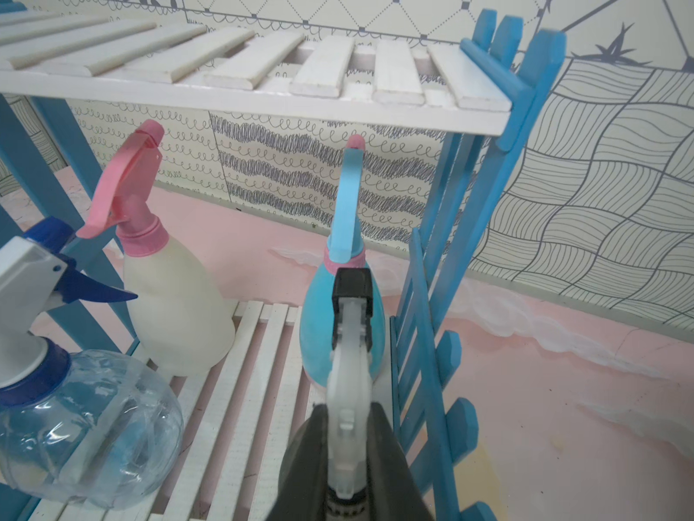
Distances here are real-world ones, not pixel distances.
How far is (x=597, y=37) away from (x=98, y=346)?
0.532 m

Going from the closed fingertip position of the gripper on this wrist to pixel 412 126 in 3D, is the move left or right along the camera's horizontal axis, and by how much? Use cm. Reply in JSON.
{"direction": "right", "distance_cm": 2.6}

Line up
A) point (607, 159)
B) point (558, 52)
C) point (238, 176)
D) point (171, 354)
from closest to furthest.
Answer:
point (558, 52), point (171, 354), point (607, 159), point (238, 176)

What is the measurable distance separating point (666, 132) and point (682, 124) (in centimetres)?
1.1

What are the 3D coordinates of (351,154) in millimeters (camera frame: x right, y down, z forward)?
(3, -68, 198)

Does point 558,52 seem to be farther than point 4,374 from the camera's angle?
No

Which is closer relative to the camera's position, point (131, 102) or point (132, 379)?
point (131, 102)

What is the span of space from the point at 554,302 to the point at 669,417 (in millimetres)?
156

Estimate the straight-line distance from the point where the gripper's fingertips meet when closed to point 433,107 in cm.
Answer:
10.8

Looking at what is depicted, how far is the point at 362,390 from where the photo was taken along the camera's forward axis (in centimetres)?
9.1

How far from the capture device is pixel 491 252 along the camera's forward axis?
43.8 centimetres

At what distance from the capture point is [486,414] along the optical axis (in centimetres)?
30.5

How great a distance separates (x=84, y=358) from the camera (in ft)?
0.582

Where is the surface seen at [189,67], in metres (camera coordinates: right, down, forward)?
(-0.065, -0.074, 0.117)

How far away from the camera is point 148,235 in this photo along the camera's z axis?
211 millimetres

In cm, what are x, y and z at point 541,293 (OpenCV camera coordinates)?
(29.3, 4.6, 44.3)

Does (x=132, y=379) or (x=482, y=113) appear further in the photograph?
(x=132, y=379)

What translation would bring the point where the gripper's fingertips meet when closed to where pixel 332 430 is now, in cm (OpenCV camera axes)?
(-0.4, -0.5, -1.4)

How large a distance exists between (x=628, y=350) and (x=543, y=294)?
0.359 ft

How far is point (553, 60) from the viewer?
9.7cm

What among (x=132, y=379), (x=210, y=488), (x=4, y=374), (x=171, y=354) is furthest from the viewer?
(x=171, y=354)

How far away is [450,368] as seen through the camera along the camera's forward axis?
16.1cm

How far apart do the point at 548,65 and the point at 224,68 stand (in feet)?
0.390

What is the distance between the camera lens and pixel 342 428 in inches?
3.22

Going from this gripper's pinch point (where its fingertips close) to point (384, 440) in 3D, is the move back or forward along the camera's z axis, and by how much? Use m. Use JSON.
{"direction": "back", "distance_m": 0.019}

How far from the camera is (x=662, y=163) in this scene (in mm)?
307

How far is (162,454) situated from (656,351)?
0.547 metres
